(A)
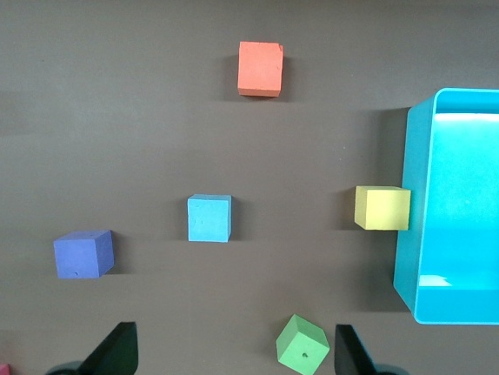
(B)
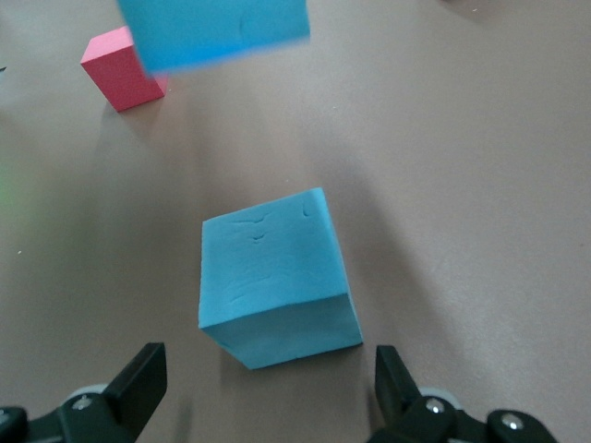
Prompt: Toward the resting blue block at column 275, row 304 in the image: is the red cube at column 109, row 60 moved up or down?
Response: down

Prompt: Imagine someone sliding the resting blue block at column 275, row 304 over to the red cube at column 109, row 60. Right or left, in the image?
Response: left

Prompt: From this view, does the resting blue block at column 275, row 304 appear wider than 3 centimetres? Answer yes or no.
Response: yes

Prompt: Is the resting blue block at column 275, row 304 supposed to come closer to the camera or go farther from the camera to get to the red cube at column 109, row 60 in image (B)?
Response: farther

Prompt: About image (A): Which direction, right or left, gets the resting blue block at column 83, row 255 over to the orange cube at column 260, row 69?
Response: right

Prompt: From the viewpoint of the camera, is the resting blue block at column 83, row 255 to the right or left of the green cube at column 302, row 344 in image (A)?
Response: left

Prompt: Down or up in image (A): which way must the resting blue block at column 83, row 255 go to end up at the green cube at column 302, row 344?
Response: down

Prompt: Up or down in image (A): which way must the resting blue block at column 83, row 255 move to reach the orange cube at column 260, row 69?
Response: up

